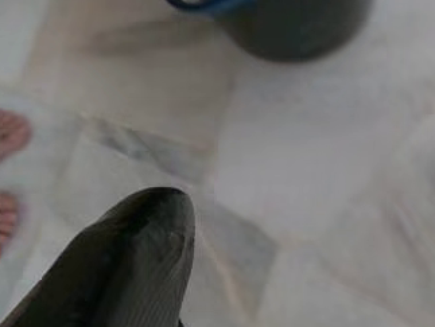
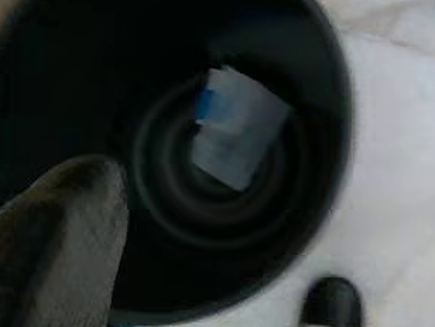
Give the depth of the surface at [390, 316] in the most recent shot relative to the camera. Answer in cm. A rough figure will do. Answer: 63
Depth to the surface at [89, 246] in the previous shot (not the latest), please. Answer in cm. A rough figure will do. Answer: 8
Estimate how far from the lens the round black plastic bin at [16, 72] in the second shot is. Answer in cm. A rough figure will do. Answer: 45
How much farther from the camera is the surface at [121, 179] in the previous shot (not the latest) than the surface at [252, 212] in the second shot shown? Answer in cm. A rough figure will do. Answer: 14
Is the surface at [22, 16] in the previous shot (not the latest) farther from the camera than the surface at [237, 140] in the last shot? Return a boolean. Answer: true
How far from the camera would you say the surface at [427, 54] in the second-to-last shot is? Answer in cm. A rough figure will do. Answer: 70
